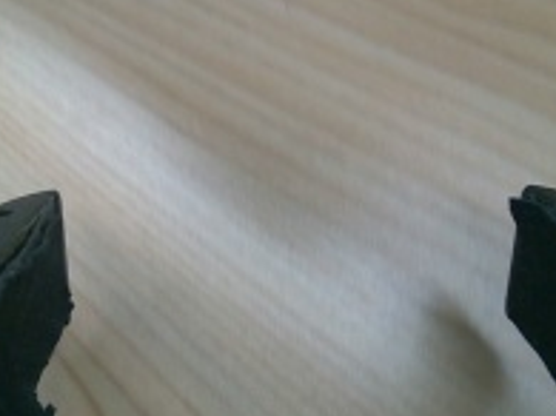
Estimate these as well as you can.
How far from the camera would you say the spot at (534, 263) is, in meters?

0.089 m

Report the depth value at the spot at (426, 260). In meters, please.

0.119 m

Is the gap between the camera and the spot at (463, 178) smaller than 0.1 m? Answer yes or no.

no

Can you estimate how far the spot at (431, 123) is from the spot at (343, 403), in meters?

0.061 m

Estimate the camera's range to the spot at (175, 240). In meters, please.

0.117 m

